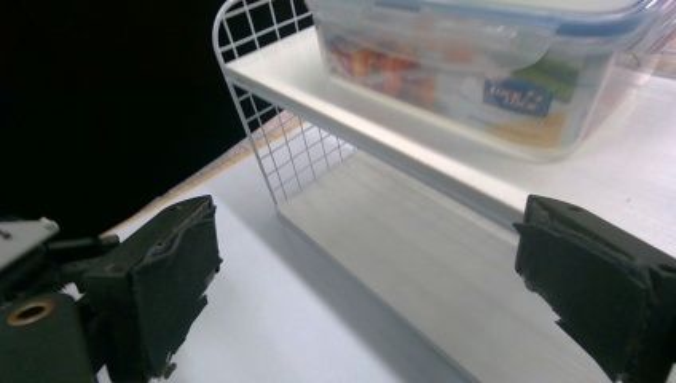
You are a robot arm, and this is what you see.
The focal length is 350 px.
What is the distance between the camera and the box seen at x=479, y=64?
15.9 cm

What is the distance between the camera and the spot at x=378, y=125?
21.3 cm

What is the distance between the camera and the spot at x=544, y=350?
27.5 cm

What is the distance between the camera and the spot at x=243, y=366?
32.2 cm

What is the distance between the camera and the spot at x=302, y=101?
25.0 cm

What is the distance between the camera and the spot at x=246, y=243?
43.0 cm

